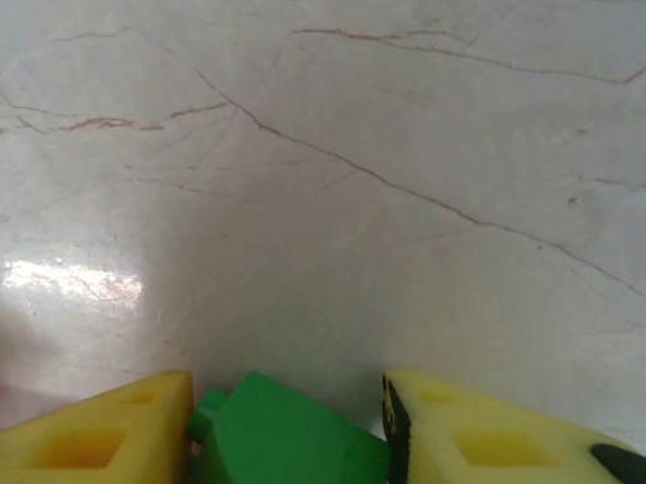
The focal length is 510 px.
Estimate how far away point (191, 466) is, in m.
0.089
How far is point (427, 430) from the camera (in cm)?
6.8
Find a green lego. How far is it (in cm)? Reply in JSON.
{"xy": [277, 454], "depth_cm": 7.8}
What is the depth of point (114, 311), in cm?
9.4
